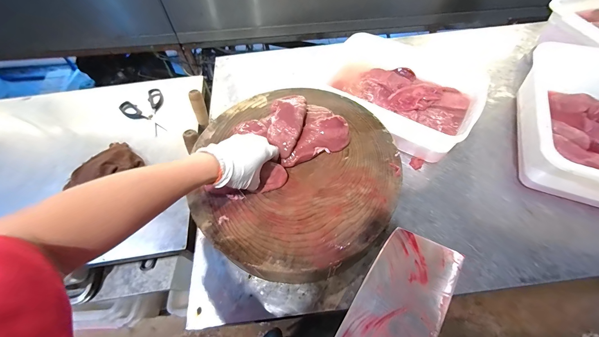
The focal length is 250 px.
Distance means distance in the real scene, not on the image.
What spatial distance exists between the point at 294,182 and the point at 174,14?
1.155 m

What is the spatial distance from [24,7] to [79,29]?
201mm

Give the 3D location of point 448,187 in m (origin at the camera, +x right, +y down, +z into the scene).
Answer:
(0.332, 0.042, 0.567)

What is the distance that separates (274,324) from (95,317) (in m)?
0.627

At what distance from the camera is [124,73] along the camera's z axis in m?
1.478

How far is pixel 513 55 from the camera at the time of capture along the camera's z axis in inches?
30.61

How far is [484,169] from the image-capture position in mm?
577

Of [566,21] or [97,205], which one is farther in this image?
[566,21]

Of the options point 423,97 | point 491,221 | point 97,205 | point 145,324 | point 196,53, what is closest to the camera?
point 97,205

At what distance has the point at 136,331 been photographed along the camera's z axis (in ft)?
3.512

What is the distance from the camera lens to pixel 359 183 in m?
0.462

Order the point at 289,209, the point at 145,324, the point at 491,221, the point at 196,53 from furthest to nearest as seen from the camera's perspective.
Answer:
1. the point at 196,53
2. the point at 145,324
3. the point at 491,221
4. the point at 289,209

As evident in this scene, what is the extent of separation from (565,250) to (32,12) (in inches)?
83.15

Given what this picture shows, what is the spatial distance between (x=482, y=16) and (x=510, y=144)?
1020 mm

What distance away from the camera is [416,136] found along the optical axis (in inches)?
22.22

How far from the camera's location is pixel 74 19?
1295 mm

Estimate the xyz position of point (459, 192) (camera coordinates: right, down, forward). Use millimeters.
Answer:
(351, 52, 559)

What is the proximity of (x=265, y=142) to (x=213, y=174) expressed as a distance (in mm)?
118

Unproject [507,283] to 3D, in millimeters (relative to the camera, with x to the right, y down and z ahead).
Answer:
(367, 203, 448)

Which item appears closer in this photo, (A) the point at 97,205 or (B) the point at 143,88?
(A) the point at 97,205

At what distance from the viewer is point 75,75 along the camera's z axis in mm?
1811

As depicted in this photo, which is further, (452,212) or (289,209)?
(452,212)

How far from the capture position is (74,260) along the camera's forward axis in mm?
251
